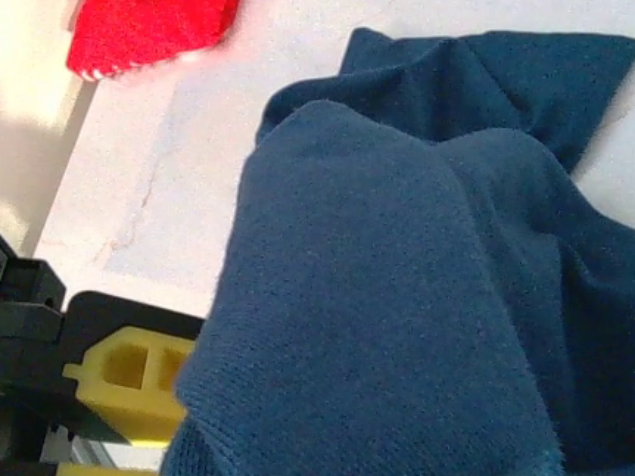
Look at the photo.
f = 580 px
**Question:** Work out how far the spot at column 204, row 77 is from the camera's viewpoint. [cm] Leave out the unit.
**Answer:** 49.4

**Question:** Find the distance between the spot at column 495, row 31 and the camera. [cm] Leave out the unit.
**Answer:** 30.2

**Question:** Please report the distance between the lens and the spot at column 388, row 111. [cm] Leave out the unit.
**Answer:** 30.1

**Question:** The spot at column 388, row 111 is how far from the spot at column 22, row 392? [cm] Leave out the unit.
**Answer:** 22.6

